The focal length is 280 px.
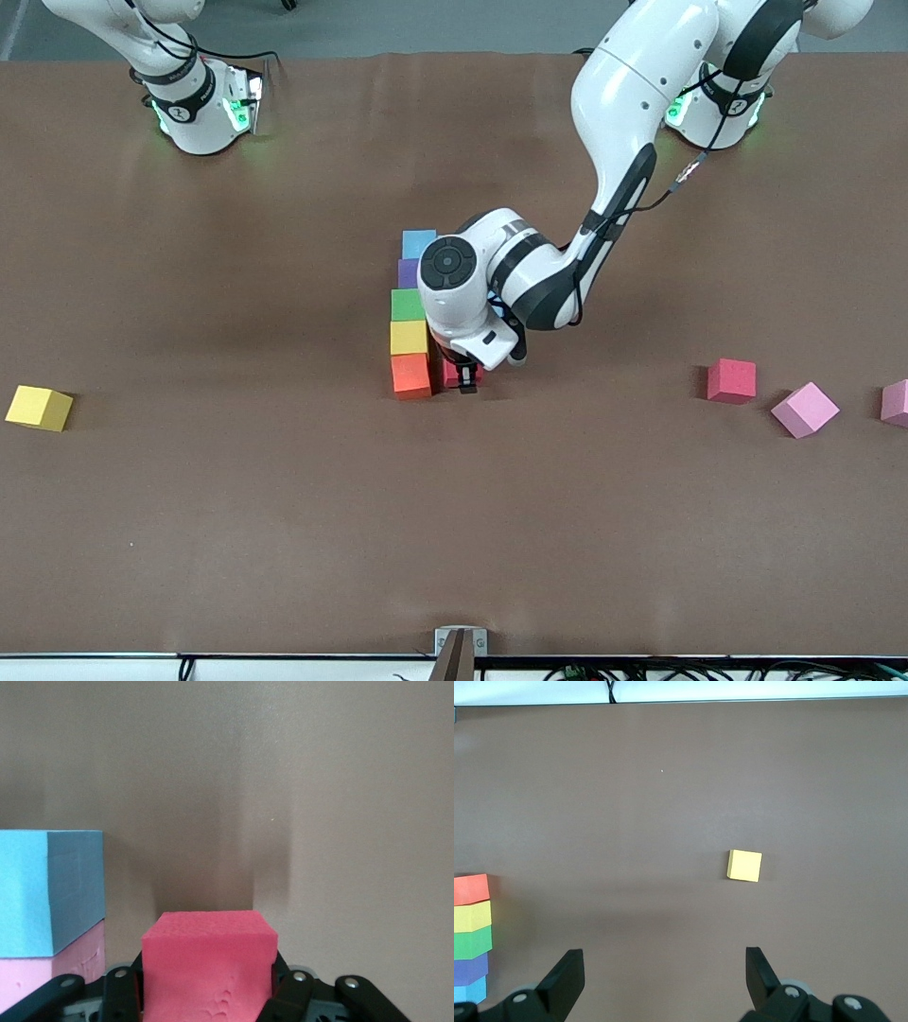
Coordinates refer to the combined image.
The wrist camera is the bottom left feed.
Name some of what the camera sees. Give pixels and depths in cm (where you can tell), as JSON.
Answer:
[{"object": "red block", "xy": [209, 965], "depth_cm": 12.2}, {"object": "pink block", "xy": [35, 987]}, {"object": "light blue block", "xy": [50, 893], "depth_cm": 12.6}]

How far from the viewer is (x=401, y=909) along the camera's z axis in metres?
0.193

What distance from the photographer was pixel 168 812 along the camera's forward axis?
0.598 ft

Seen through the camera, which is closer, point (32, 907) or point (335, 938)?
point (32, 907)

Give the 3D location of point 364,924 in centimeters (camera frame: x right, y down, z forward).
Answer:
(9.5, 5.0, 19.3)

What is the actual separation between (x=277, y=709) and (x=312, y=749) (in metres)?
0.035

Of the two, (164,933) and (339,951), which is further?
(339,951)

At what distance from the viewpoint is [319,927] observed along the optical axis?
192 mm

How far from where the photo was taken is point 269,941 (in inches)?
4.88

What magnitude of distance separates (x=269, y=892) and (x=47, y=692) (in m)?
0.193

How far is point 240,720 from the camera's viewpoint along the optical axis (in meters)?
0.179

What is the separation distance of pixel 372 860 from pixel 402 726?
0.304 ft

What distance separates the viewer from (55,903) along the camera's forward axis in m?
0.130

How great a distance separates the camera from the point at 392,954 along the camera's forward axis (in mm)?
196

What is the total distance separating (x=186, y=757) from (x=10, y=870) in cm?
11.5

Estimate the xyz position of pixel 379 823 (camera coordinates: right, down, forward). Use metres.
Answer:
(0.103, -0.021, 0.188)

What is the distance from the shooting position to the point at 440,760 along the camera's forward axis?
186mm
